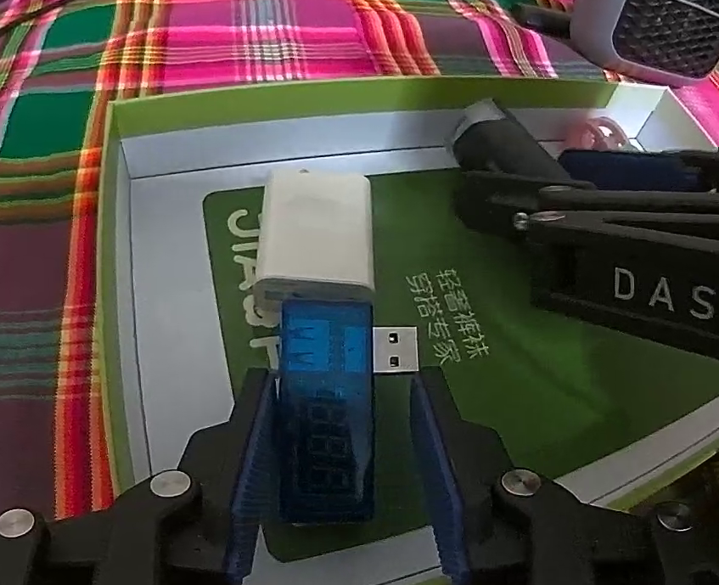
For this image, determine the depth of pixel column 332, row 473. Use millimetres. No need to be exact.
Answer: ~112 mm
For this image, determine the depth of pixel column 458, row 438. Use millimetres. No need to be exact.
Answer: ~93 mm
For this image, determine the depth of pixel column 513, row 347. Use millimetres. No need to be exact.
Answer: ~157 mm
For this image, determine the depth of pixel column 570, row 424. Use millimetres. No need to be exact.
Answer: ~147 mm
